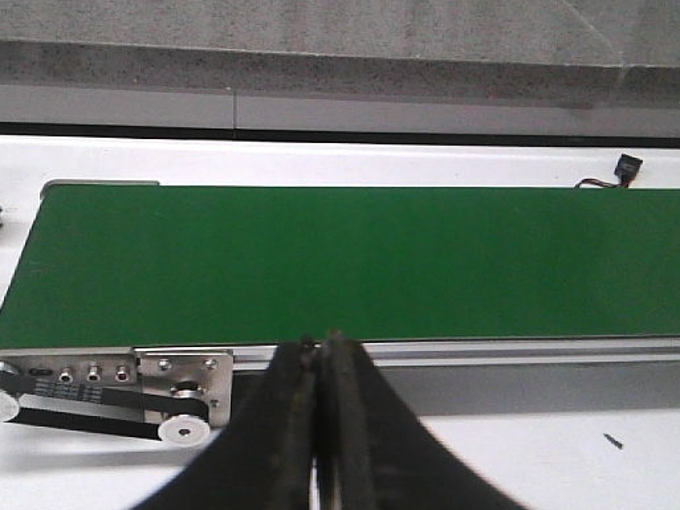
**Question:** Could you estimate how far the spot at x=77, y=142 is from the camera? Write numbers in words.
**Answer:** Sixty-one centimetres.

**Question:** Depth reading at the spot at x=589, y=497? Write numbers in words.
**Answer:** Forty centimetres.

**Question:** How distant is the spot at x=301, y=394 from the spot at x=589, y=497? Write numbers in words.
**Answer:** Thirty-six centimetres.

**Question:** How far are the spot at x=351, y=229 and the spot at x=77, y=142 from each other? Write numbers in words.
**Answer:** Thirty-two centimetres.

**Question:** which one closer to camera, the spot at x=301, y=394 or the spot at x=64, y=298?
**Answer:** The spot at x=301, y=394.

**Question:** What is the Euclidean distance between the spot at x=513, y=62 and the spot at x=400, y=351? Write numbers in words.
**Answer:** Thirty-seven centimetres.

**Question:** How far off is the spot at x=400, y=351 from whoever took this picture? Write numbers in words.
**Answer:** Thirty-eight centimetres.

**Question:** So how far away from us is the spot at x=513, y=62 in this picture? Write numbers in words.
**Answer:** Sixty-three centimetres.

